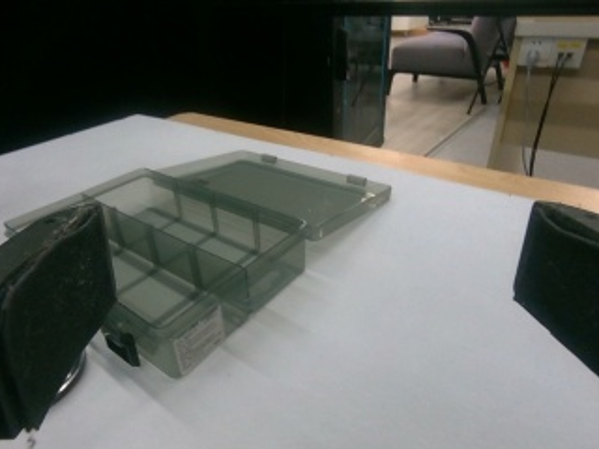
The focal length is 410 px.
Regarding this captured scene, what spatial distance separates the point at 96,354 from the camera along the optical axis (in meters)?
0.243

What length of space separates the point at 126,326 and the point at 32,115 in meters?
0.870

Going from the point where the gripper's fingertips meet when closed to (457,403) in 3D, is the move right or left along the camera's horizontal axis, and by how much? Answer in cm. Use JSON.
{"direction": "right", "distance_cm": 7.5}

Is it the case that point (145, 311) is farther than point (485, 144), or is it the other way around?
point (485, 144)

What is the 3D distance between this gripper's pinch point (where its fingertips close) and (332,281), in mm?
188

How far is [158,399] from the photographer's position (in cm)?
21.5

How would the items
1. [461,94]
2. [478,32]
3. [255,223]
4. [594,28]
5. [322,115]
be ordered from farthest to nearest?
1. [461,94]
2. [478,32]
3. [322,115]
4. [594,28]
5. [255,223]

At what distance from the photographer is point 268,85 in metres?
1.524

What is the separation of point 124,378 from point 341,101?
1.701 m

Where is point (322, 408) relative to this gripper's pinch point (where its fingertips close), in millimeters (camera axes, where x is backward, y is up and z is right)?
(-94, -87, 7)

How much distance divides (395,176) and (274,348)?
26.9 centimetres

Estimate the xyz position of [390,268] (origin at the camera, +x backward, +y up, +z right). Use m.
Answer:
(-0.306, -0.033, 0.067)

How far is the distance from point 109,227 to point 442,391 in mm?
278

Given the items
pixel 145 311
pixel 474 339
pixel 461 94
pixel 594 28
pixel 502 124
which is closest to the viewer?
pixel 474 339

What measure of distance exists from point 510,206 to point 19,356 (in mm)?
399

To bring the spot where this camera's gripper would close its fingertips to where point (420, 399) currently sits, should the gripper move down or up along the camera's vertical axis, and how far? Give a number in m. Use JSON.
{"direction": "down", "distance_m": 0.083}

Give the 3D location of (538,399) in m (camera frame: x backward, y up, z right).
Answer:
(-0.206, -0.087, 0.118)

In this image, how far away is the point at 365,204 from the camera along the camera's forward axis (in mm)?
377

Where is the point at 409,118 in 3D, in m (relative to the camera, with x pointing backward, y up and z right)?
(-2.976, 0.767, 0.790)

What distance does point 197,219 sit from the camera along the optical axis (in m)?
0.367

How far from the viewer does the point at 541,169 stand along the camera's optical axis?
144.2 centimetres

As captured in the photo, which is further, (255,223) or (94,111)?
(94,111)

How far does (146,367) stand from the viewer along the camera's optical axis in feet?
0.764

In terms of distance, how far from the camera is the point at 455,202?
1.277ft

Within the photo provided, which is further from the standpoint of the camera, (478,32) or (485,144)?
(478,32)

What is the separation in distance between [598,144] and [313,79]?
38.84 inches

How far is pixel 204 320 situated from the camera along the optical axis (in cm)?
22.4
